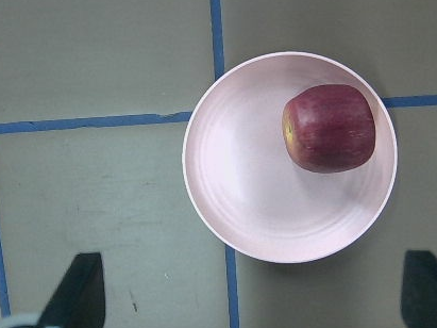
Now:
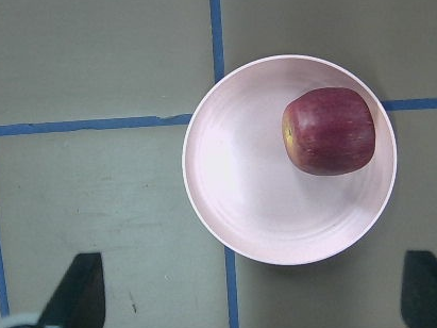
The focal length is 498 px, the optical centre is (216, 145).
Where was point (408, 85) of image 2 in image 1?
[409, 82]
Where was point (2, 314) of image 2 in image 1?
[3, 314]
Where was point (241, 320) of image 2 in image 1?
[242, 318]
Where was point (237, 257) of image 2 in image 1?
[237, 255]
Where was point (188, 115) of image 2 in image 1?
[188, 113]
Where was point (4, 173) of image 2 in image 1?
[5, 171]
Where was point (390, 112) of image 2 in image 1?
[391, 109]
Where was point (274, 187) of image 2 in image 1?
[275, 185]
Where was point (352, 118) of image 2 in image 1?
[352, 115]
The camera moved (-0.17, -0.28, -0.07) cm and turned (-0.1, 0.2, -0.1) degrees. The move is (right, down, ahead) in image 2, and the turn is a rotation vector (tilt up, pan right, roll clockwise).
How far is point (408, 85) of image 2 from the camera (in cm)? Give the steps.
In image 1: (409, 82)
Lens distortion: small
With the camera's turn undone = (409, 82) rotated by (0.1, -0.2, 0.1) degrees = (407, 82)
Shift in y = 82 - 85 = -3 px, too small to triangulate
Depth by eye ≈ 46.9 cm
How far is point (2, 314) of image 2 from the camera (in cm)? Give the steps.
In image 1: (3, 314)
Lens distortion: small
With the camera's turn undone = (3, 314) rotated by (0.1, -0.2, 0.1) degrees = (1, 313)
Shift in x = 1 - 2 = -1 px, too small to triangulate
Depth by eye ≈ 51.9 cm
